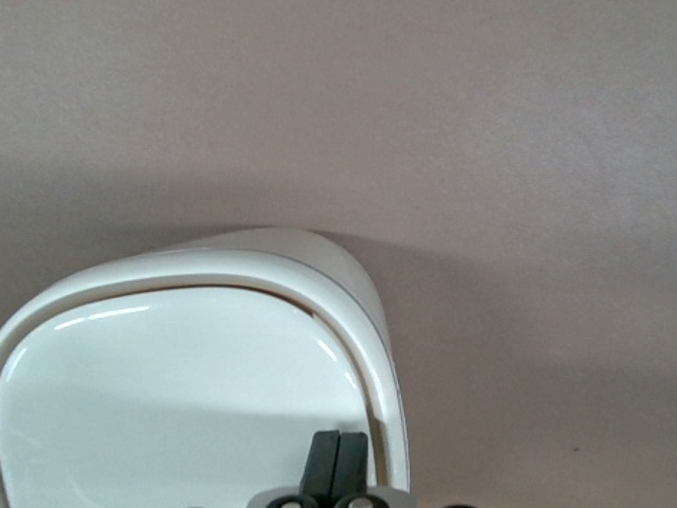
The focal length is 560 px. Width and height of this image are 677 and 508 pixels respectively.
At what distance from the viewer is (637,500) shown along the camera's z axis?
297 mm

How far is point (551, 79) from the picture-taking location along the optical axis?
0.263 meters

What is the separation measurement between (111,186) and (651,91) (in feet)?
0.896

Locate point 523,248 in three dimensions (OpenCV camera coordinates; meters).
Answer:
(0.095, -0.003, 0.278)

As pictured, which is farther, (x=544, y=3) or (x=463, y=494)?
(x=463, y=494)

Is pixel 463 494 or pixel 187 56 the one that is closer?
pixel 187 56

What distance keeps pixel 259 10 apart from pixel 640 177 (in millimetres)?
204

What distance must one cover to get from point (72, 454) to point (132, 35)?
198 millimetres

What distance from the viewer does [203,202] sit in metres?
0.286

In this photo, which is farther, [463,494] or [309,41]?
[463,494]

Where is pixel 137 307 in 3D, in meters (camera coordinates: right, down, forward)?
(-0.054, 0.014, 0.153)

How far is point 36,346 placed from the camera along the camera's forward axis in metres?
0.158

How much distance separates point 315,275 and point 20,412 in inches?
3.67

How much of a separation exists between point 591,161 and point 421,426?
6.49 inches

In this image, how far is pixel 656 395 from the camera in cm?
28.6

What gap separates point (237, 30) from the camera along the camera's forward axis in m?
0.271

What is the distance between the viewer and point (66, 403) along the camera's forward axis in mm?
162

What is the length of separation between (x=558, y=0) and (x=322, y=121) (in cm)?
12.7

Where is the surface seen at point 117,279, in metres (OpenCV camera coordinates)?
(-0.060, 0.007, 0.156)

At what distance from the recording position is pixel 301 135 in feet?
0.909

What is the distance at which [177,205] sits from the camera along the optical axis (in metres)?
0.288

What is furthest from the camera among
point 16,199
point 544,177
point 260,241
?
point 16,199

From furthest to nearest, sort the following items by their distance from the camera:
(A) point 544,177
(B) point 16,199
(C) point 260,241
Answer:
(B) point 16,199 → (A) point 544,177 → (C) point 260,241
